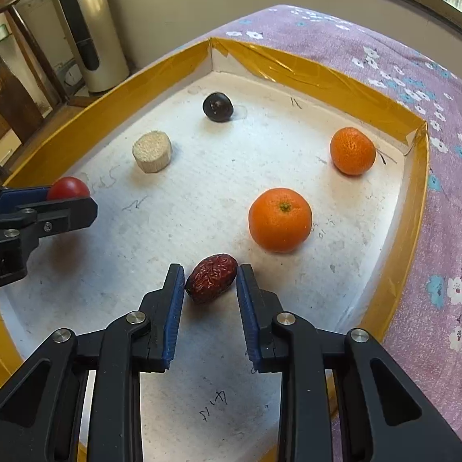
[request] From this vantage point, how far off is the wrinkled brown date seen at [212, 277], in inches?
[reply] Roughly 4.7 inches
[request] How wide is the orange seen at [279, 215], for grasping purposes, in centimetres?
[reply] Roughly 3.4 centimetres
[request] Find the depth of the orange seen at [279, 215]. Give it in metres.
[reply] Roughly 0.120 metres
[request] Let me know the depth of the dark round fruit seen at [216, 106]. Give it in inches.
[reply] Roughly 7.4 inches
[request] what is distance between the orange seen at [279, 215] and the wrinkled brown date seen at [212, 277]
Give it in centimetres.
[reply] Roughly 4.6 centimetres
